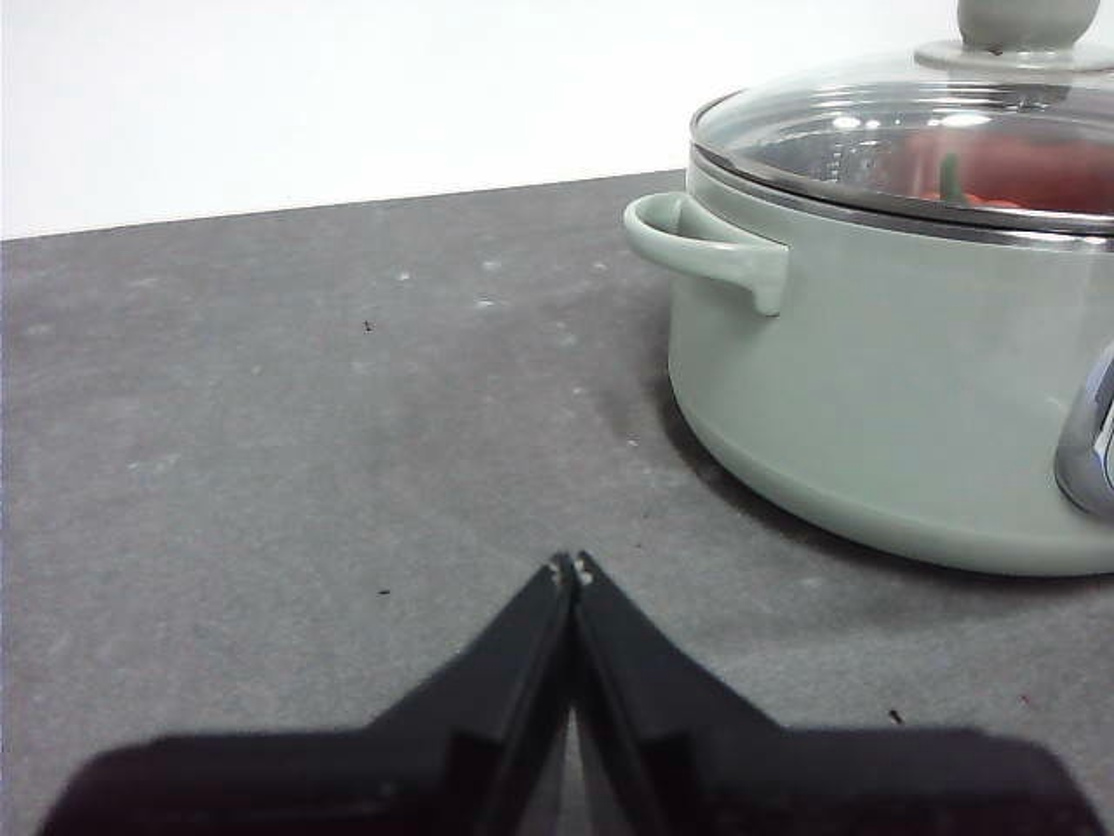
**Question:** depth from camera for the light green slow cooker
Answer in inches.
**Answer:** about 9.5 inches

